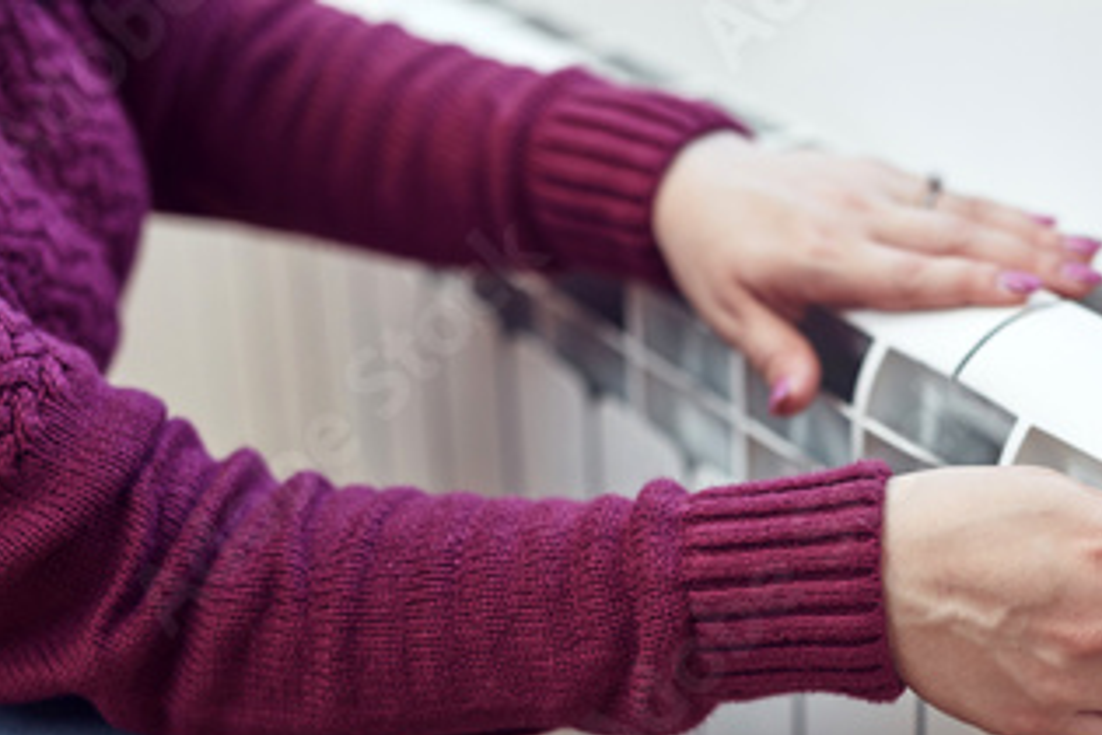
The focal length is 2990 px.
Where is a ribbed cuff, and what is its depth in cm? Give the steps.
Position in the image: (788, 586)
Edge pixels: (788, 691), (792, 481)
Apparent span = sqrt((792 - 788)^2 + (691 - 481)^2) = 210 px
True span: about 8.3 cm
Depth = focal length * true span / apparent span = 2990 * 8.3 / 210 = 118.2 cm
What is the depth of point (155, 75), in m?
1.548
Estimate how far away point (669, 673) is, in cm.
118.7
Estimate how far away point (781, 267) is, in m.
1.358
